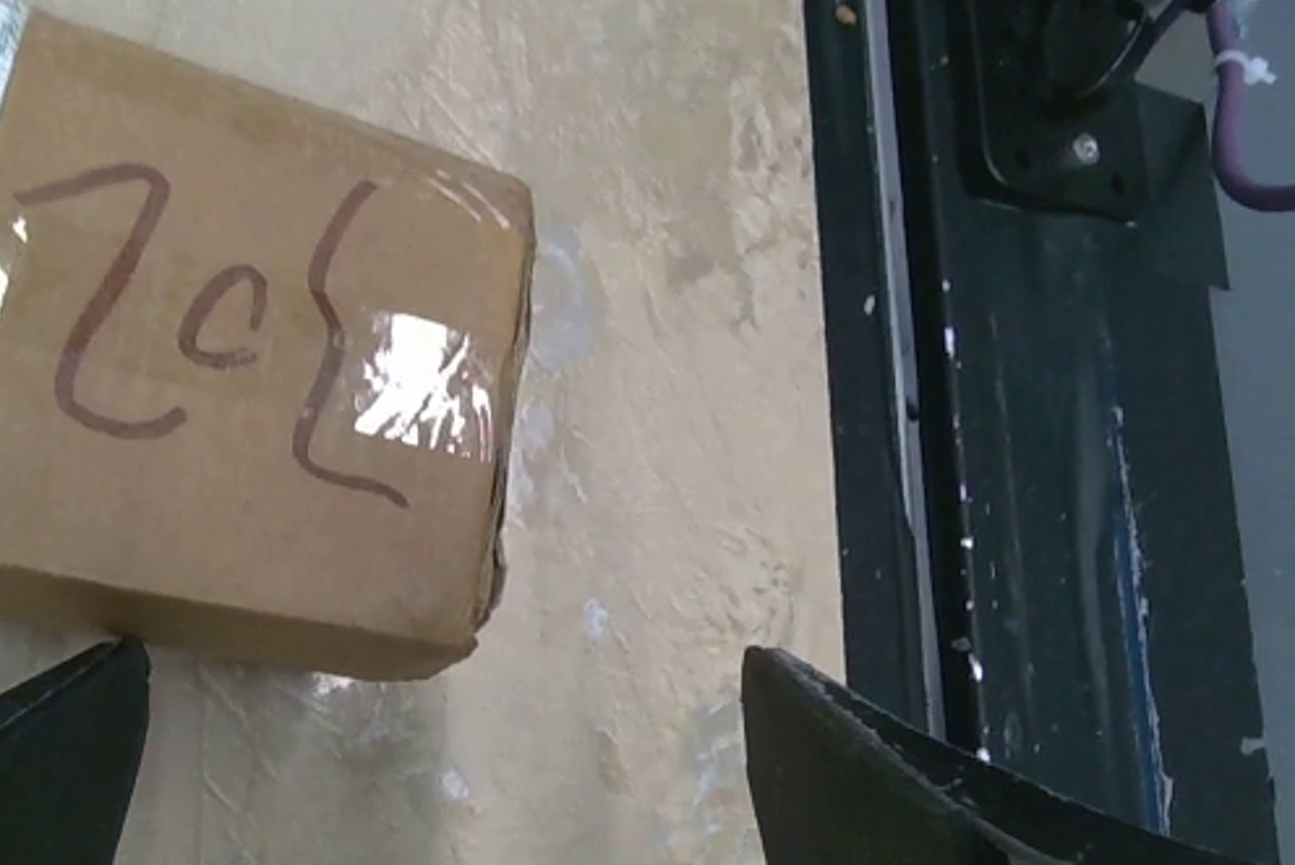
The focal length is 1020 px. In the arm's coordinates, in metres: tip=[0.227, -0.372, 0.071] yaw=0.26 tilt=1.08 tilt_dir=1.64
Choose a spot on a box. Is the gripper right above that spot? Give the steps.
Box: at (43, 322)
Where the gripper would land: (441, 670)
Error right in the picture ≈ -0.057 m
Error up in the picture ≈ 0.039 m
Picture right, in the arm's axes = (cos(yaw), sin(yaw)) = (cos(0.26), sin(0.26)) = (0.966, 0.257)
Picture up, in the arm's axes = (-sin(yaw), cos(yaw)) = (-0.257, 0.966)
Move = error right · picture right + error up · picture up = -0.057 · (0.966, 0.257) + 0.039 · (-0.257, 0.966) = (-0.065, 0.023) m
Target = tip + move = (0.227, -0.372) + (-0.065, 0.023) = (0.162, -0.349) m
Length of the move = √((-0.065)² + 0.023²) = 0.069 m
Lined up (within 0.02 m)? 0.069 ≥ 0.02, so no
